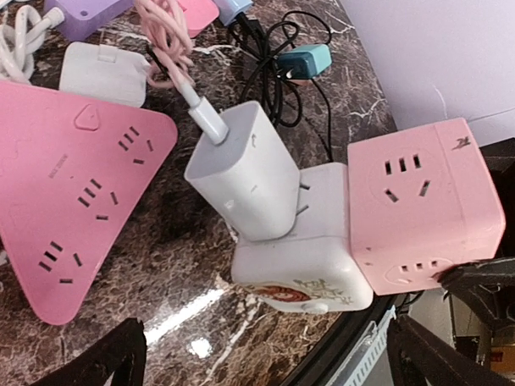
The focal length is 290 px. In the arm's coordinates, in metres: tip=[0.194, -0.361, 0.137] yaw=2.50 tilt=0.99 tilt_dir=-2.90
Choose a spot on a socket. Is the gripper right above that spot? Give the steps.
Socket: pixel (423, 203)
Spot straight below the gripper: (145, 301)
Gap right in the image ≈ 0.036 m
Gap up in the image ≈ 0.045 m
Image right, in the arm's axes = (cos(yaw), sin(yaw)) = (cos(2.50), sin(2.50)) = (-0.801, 0.598)
Image up, in the arm's axes = (-sin(yaw), cos(yaw)) = (-0.598, -0.801)
Move = gap right × image right + gap up × image up = 0.036 × (-0.801, 0.598) + 0.045 × (-0.598, -0.801) = (-0.056, -0.015) m
Target = tip + move = (0.194, -0.361) + (-0.056, -0.015) = (0.138, -0.376) m
Distance to move = √((-0.056)² + (-0.015)²) = 0.058 m
Lined up (within 0.02 m)? 0.058 ≥ 0.02, so no
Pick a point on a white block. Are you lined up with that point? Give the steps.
White block: pixel (296, 263)
Spot straight below the gripper: (145, 301)
Gap right in the image ≈ 0.015 m
Gap up in the image ≈ 0.026 m
Image right, in the arm's axes = (cos(yaw), sin(yaw)) = (cos(2.50), sin(2.50)) = (-0.801, 0.598)
Image up, in the arm's axes = (-sin(yaw), cos(yaw)) = (-0.598, -0.801)
Move = gap right × image right + gap up × image up = 0.015 × (-0.801, 0.598) + 0.026 × (-0.598, -0.801) = (-0.028, -0.012) m
Target = tip + move = (0.194, -0.361) + (-0.028, -0.012) = (0.166, -0.373) m
Distance to move = √((-0.028)² + (-0.012)²) = 0.030 m
Lined up (within 0.02 m)? 0.030 ≥ 0.02, so no
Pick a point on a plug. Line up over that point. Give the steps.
Plug: pixel (250, 174)
Spot straight below the gripper: (145, 301)
Gap right in the image ≈ -0.011 m (measured in the arm's xy plane; from this camera angle, the point appears right of the landing spot)
Gap up in the image ≈ 0.057 m
Image right, in the arm's axes = (cos(yaw), sin(yaw)) = (cos(2.50), sin(2.50)) = (-0.801, 0.598)
Image up, in the arm's axes = (-sin(yaw), cos(yaw)) = (-0.598, -0.801)
Move = gap right × image right + gap up × image up = -0.011 × (-0.801, 0.598) + 0.057 × (-0.598, -0.801) = (-0.025, -0.052) m
Target = tip + move = (0.194, -0.361) + (-0.025, -0.052) = (0.169, -0.413) m
Distance to move = √((-0.025)² + (-0.052)²) = 0.058 m
Lined up before the move (within 0.02 m)? 0.058 ≥ 0.02, so no
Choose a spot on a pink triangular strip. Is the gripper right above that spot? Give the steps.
Pink triangular strip: pixel (69, 192)
Spot straight below the gripper: (145, 301)
Gap right in the image ≈ -0.061 m
Gap up in the image ≈ 0.060 m
Image right, in the arm's axes = (cos(yaw), sin(yaw)) = (cos(2.50), sin(2.50)) = (-0.801, 0.598)
Image up, in the arm's axes = (-sin(yaw), cos(yaw)) = (-0.598, -0.801)
Move = gap right × image right + gap up × image up = -0.061 × (-0.801, 0.598) + 0.060 × (-0.598, -0.801) = (0.013, -0.085) m
Target = tip + move = (0.194, -0.361) + (0.013, -0.085) = (0.207, -0.446) m
Distance to move = √(0.013² + (-0.085)²) = 0.086 m
Lined up (within 0.02 m)? 0.086 ≥ 0.02, so no
